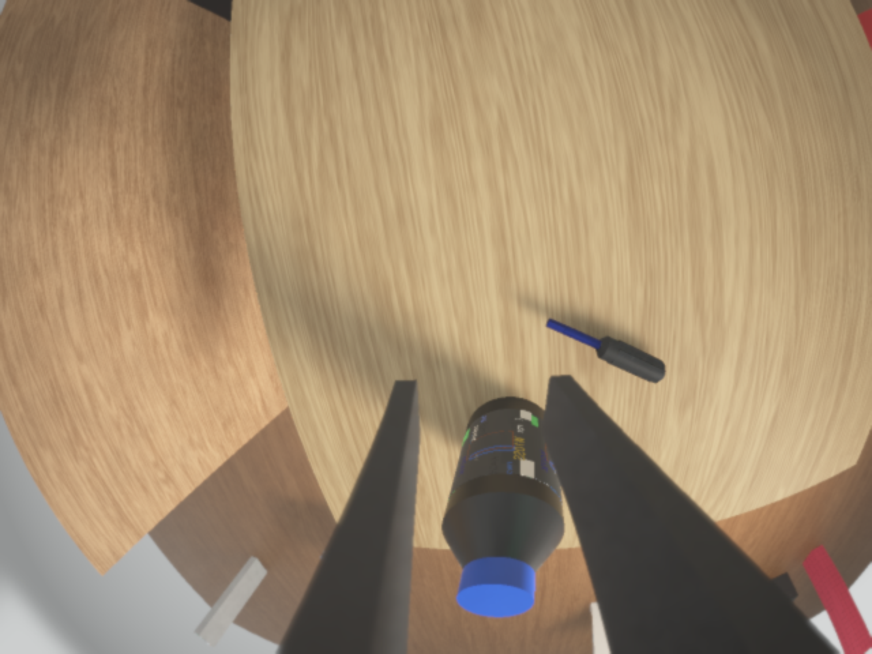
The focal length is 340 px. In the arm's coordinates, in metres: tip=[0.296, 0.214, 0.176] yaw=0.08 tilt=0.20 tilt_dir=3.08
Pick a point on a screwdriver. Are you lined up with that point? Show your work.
Screwdriver: pixel (616, 353)
Spot straight below the gripper: (499, 304)
Gap right in the image ≈ 0.067 m
Gap up in the image ≈ -0.021 m
Image right, in the arm's axes = (cos(yaw), sin(yaw)) = (cos(0.08), sin(0.08)) = (0.997, 0.080)
Image up, in the arm's axes = (-sin(yaw), cos(yaw)) = (-0.080, 0.997)
Move = gap right × image right + gap up × image up = 0.067 × (0.997, 0.080) + (-0.021) × (-0.080, 0.997) = (0.068, -0.016) m
Target = tip + move = (0.296, 0.214) + (0.068, -0.016) = (0.364, 0.198) m
Distance to move = √(0.068² + (-0.016)²) = 0.070 m
Lined up (within 0.02 m)? 0.070 ≥ 0.02, so no
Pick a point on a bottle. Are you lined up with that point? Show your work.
Bottle: pixel (503, 507)
Spot straight below the gripper: (499, 304)
Gap right in the image ≈ 0.008 m
Gap up in the image ≈ -0.061 m
Image right, in the arm's axes = (cos(yaw), sin(yaw)) = (cos(0.08), sin(0.08)) = (0.997, 0.080)
Image up, in the arm's axes = (-sin(yaw), cos(yaw)) = (-0.080, 0.997)
Move = gap right × image right + gap up × image up = 0.008 × (0.997, 0.080) + (-0.061) × (-0.080, 0.997) = (0.013, -0.060) m
Target = tip + move = (0.296, 0.214) + (0.013, -0.060) = (0.309, 0.154) m
Distance to move = √(0.013² + (-0.060)²) = 0.061 m
Lined up (within 0.02 m)? 0.061 ≥ 0.02, so no
